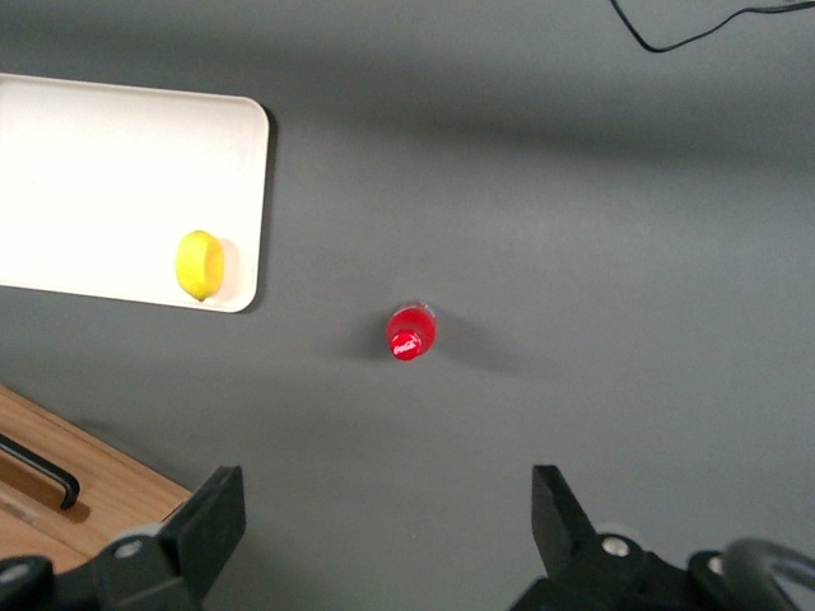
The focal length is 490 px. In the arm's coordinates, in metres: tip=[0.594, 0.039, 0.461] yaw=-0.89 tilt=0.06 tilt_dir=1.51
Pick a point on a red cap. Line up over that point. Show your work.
Red cap: pixel (411, 327)
Spot straight below the gripper: (419, 337)
Gap right in the image ≈ -0.008 m
Gap up in the image ≈ 0.006 m
Image right, in the arm's axes = (cos(yaw), sin(yaw)) = (cos(-0.89), sin(-0.89)) = (0.629, -0.777)
Image up, in the arm's axes = (-sin(yaw), cos(yaw)) = (0.777, 0.629)
Move = gap right × image right + gap up × image up = -0.008 × (0.629, -0.777) + 0.006 × (0.777, 0.629) = (0.000, 0.010) m
Target = tip + move = (0.594, 0.039) + (0.000, 0.010) = (0.594, 0.049) m
Length of the move = √(0.000² + 0.010²) = 0.010 m
Already lined up (within 0.02 m)? 0.010 < 0.02, so yes
